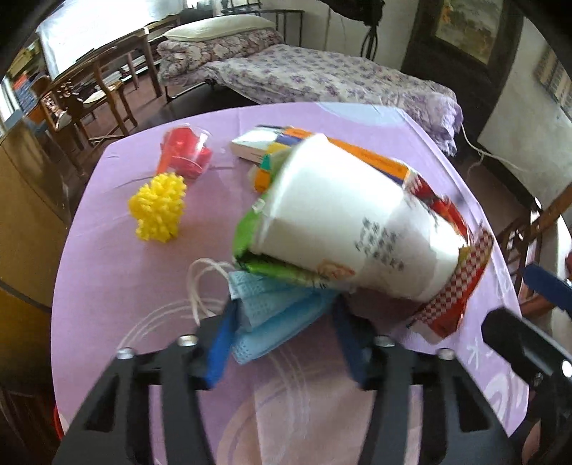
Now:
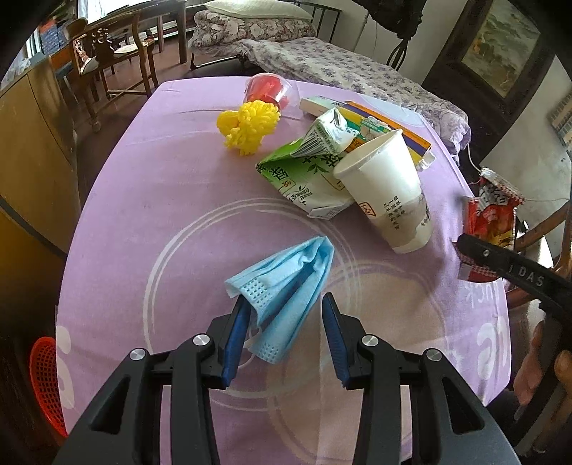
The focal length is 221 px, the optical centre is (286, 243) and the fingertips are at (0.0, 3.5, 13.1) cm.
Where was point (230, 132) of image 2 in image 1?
[138, 225]
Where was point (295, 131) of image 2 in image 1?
[227, 187]
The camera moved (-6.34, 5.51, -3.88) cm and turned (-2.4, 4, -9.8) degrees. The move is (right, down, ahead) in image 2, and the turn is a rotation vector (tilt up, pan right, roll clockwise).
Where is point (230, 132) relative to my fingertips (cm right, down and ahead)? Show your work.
Match in image 1: (138, 225)
Lens distortion: too large to triangulate
Depth by eye ≈ 16.8 cm
Right of the camera ≈ -4.9 cm
Down from the camera ≈ -9.5 cm
From the fingertips = (right, down, depth) − fingertips = (-4.9, -9.5, 16.8) − (0.0, 3.5, 13.1) = (-4.9, -13.0, 3.7) cm
Would closing now pinch that exact spot? no
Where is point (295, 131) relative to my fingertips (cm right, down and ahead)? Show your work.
Match in image 1: (227, 187)
Lens distortion: small
Without the rotation = (227, 187) rotated by (2.4, -4, 9.8) degrees = (221, 165)
Disparity in x = 221 − 295 = -74 px
Pixels from centre = 221 − 286 = -65 px
Depth = (focal length × move right − pixels from centre × move ahead) ÷ disparity = (221 × (-6.34) − (-65) × (-3.88)) ÷ (-74) = (-1401.14 − 252.2) ÷ (-74) = -1653.34 ÷ (-74) = 22.3 cm
Right of the camera ≈ 0.9 cm
Down from the camera ≈ -12.5 cm
From the fingertips = (right, down, depth) − fingertips = (0.9, -12.5, 22.3) − (0.0, 3.5, 13.1) = (0.9, -16.0, 9.2) cm
Would closing now pinch that exact spot? no
